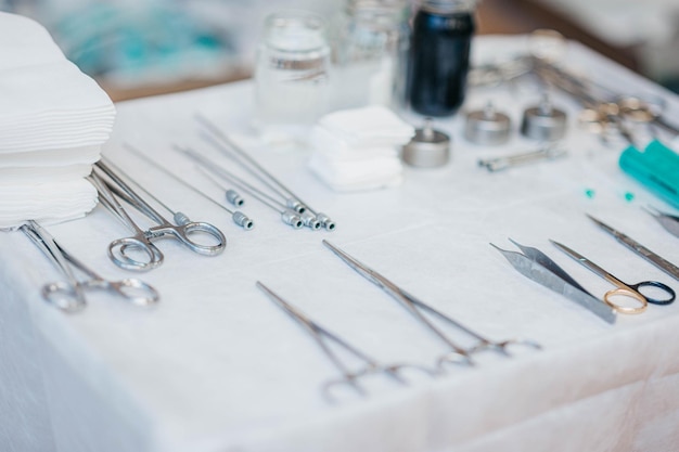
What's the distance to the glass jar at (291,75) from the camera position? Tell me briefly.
I'd say 4.2 ft.
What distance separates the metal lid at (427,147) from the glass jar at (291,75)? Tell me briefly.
Looks like 0.5 ft.
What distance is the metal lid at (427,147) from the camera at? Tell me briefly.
It's 4.2 ft away.
